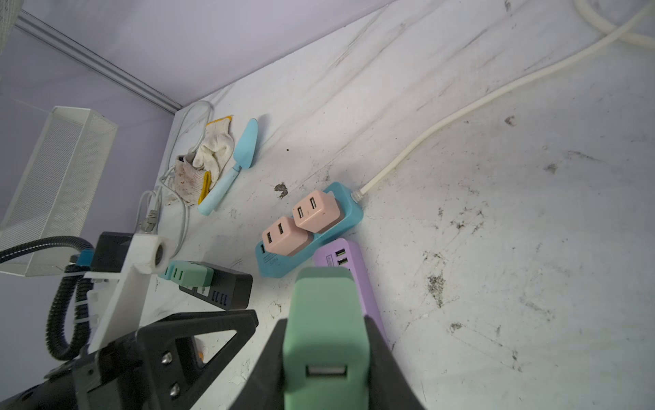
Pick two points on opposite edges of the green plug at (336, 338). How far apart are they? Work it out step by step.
Actual size ≈ 2.5 cm
Endpoints: (284, 338), (367, 338)
Size in pixels = 367 − 284 = 83 px
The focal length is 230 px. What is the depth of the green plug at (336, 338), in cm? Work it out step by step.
Distance from the camera = focal length × actual size / size in pixels = 230 × 2.5 / 83 = 6.9 cm
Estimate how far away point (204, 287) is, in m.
0.361
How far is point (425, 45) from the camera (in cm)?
30.4
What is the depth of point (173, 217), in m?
0.563
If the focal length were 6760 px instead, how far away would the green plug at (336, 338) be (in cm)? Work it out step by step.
Distance from the camera = focal length × actual size / size in pixels = 6760 × 2.5 / 83 = 203.6 cm
